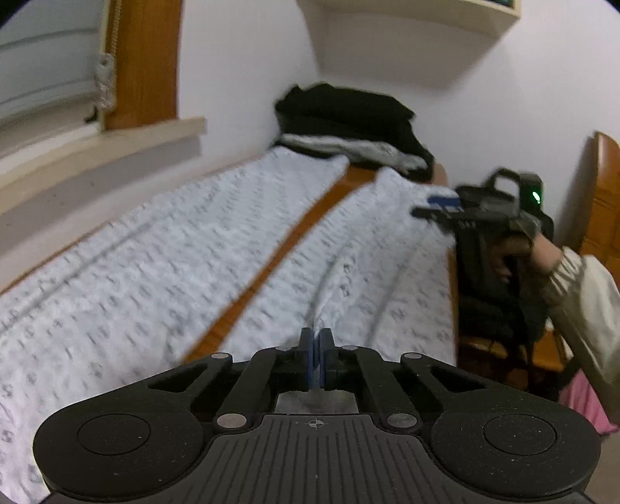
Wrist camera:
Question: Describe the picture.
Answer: A black gripper is in front of a pale patterned sheet on a wooden-framed bed, with a pile of dark and grey fabric at the far end and a person's hand holding a black device on the right.

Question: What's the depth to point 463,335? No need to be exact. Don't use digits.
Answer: sixty-three centimetres

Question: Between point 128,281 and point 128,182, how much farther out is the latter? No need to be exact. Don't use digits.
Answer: thirteen centimetres

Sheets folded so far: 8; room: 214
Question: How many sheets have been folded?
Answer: 8 sheets have been folded so far.

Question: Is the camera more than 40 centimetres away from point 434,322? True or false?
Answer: false

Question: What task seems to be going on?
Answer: Someone seems to be straightening or handling the bedding with hand-held grippers.

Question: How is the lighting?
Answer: Soft indoor light, fairly even

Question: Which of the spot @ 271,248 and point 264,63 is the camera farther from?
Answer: point 264,63

